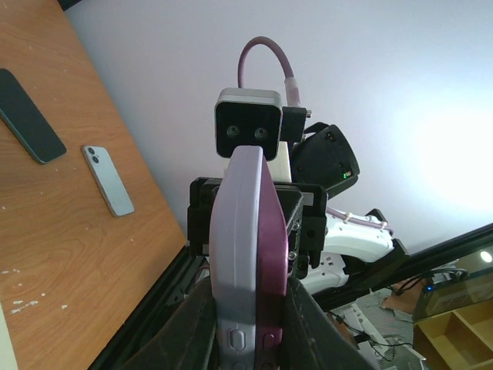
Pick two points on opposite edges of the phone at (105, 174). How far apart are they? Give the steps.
Physical size: about 14.6 cm
Edges: (92, 145), (124, 214)
Size in pixels = sqrt((124 - 92)^2 + (214 - 145)^2) = 76 px
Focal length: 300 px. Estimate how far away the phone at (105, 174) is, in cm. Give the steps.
Distance from the camera = focal length * physical size / size in pixels = 300 * 14.6 / 76 = 57.6 cm
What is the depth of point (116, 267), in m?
0.500
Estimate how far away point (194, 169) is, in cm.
80.9
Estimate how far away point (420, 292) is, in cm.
70.6
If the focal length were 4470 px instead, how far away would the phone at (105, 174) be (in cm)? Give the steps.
Distance from the camera = focal length * physical size / size in pixels = 4470 * 14.6 / 76 = 858.7 cm
